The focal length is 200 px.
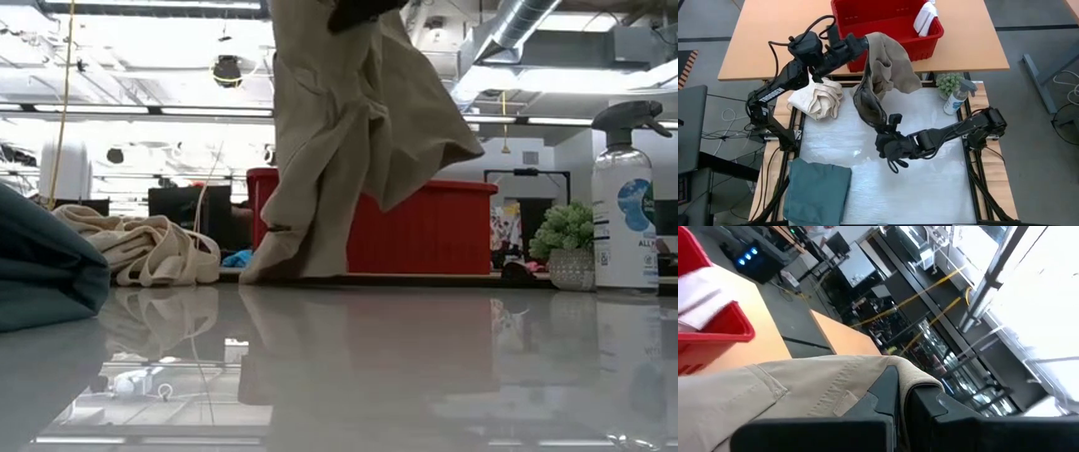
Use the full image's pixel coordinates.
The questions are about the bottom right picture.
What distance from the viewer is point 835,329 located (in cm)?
202.7

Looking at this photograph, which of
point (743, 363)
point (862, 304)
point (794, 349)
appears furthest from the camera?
point (862, 304)

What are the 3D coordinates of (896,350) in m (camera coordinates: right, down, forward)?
(0.346, 0.206, 4.398)

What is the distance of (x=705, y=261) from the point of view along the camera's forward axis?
60.4 cm

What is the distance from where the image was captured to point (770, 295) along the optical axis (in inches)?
117.29

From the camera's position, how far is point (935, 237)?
10.024 ft

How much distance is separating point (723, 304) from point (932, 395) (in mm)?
697

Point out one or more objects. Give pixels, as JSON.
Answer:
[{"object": "trousers", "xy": [822, 382]}]

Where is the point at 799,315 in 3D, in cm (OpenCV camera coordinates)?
(-137.9, -42.4, 344.1)

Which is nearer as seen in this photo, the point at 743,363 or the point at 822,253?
the point at 743,363

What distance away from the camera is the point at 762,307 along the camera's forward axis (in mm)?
1117

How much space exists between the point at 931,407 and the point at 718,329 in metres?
0.701

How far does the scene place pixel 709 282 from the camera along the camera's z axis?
571 millimetres

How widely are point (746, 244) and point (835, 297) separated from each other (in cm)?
253.7

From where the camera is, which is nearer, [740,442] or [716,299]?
[740,442]

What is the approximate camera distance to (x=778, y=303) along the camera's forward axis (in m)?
3.074

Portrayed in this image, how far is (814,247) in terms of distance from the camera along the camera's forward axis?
323.7cm

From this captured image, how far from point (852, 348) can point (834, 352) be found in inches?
16.30
